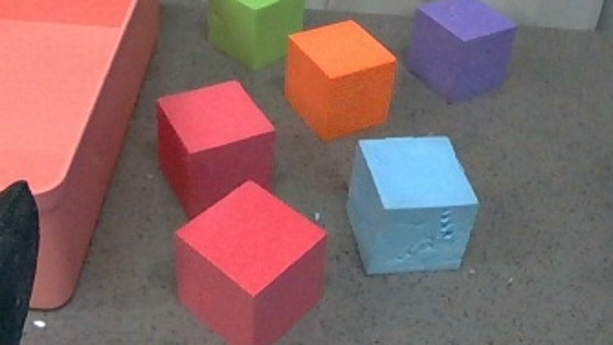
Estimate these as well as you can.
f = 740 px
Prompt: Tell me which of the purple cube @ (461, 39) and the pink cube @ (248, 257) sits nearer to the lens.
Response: pink cube

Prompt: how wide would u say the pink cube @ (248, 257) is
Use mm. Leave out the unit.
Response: 80

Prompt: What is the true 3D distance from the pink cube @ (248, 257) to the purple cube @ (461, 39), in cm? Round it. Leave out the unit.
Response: 28

